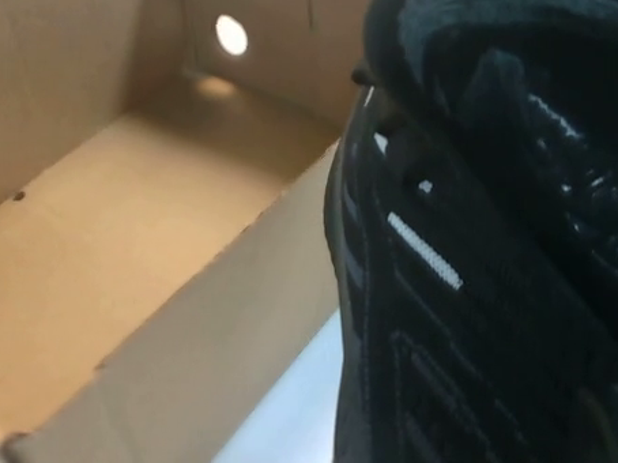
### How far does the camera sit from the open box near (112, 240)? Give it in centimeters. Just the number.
47.4

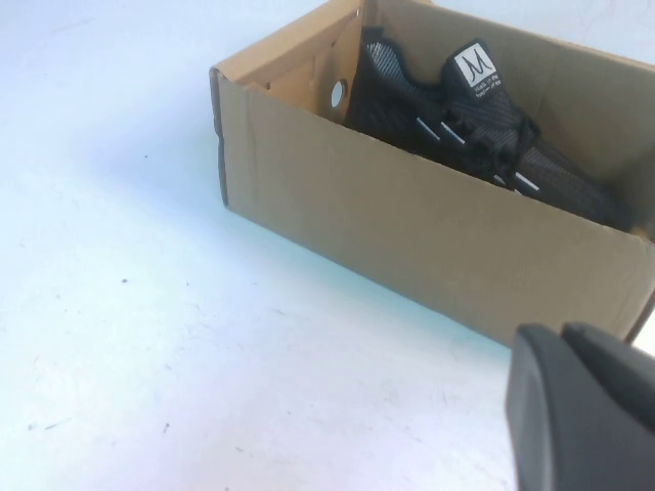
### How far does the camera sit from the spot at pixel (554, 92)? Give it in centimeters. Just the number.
50.4

